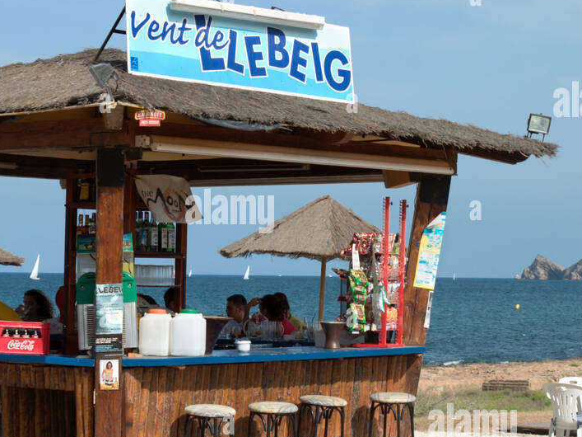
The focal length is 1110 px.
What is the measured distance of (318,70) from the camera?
9.01 metres

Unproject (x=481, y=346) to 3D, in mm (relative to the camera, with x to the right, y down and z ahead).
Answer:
(8742, 5899, 51448)

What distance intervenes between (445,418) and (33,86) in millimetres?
10345

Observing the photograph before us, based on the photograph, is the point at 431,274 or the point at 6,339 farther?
the point at 431,274

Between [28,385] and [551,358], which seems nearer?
[28,385]

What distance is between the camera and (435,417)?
16630 mm

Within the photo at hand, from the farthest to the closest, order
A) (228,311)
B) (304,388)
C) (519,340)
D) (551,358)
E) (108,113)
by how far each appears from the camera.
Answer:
1. (519,340)
2. (551,358)
3. (228,311)
4. (304,388)
5. (108,113)

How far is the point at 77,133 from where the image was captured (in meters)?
7.75

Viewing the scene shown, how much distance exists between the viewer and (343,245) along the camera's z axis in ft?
51.0

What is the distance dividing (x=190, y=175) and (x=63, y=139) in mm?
4462

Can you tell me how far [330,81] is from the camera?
909 centimetres

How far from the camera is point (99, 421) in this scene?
7620 mm

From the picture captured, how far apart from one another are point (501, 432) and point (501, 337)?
43.7 m

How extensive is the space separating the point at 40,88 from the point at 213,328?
242 centimetres

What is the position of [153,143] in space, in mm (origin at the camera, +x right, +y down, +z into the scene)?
(-966, -524, 7769)

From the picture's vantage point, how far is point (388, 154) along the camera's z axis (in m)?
9.76

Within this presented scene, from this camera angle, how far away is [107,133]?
7617mm

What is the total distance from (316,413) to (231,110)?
102 inches

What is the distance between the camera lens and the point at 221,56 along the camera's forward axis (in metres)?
8.37

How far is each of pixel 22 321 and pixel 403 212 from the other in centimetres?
352

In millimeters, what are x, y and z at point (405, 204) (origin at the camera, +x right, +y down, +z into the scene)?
(1016, -120, 9946)

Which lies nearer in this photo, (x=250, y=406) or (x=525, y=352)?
(x=250, y=406)

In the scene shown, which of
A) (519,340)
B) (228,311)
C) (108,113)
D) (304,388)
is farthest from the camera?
(519,340)
